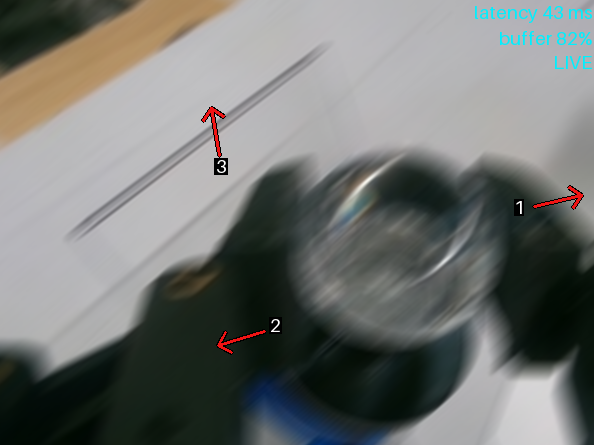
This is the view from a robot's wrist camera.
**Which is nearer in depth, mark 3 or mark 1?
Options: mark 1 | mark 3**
mark 1

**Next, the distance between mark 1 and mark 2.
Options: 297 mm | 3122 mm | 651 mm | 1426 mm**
297 mm

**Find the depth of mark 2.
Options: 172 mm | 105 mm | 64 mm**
64 mm

